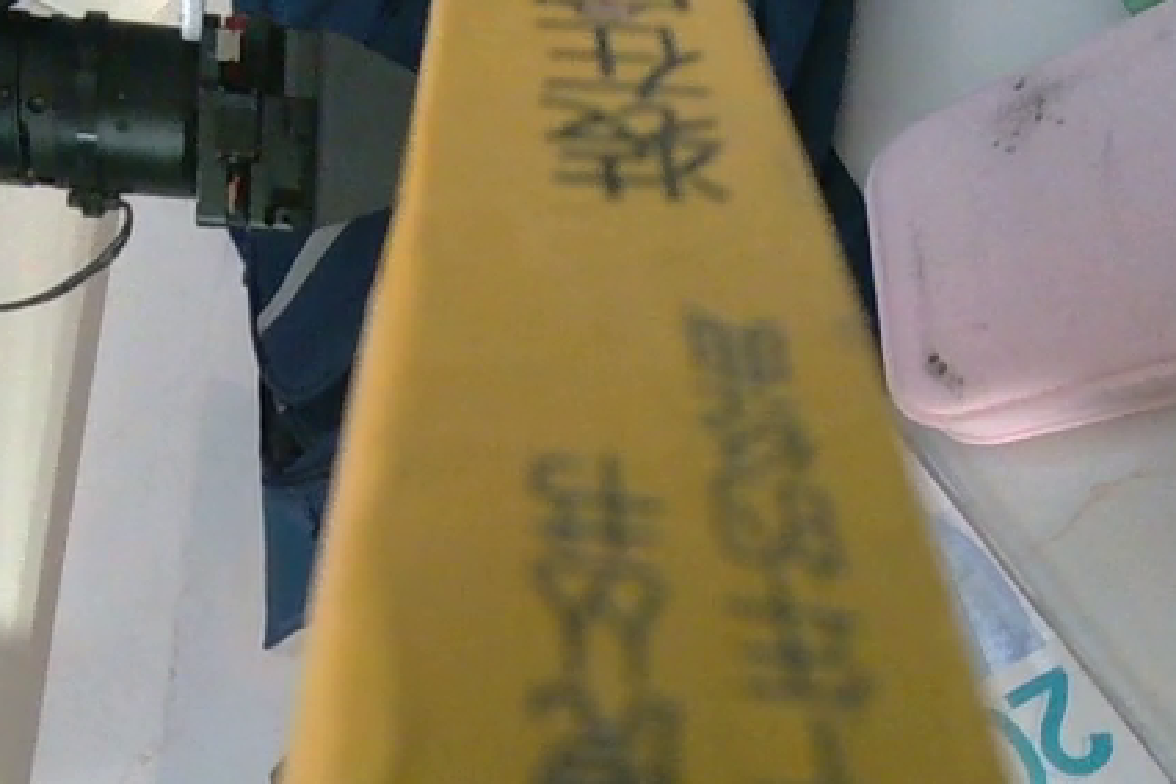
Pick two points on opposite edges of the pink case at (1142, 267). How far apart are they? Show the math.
Actual span ~ 8.8 cm
Edge pixels: (1091, 43), (1173, 401)
Span in the image = sqrt((1173 - 1091)**2 + (401 - 43)**2) = 367 px
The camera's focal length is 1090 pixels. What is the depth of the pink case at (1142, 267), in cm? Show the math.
Depth = focal length * actual span / span in the image = 1090 * 8.8 / 367 = 26.1 cm
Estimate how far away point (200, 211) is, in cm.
34.6
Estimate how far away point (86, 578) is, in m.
0.759
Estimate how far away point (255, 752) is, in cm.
54.2
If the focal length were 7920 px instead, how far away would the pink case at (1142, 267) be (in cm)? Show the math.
Depth = focal length * actual span / span in the image = 7920 * 8.8 / 367 = 189.9 cm
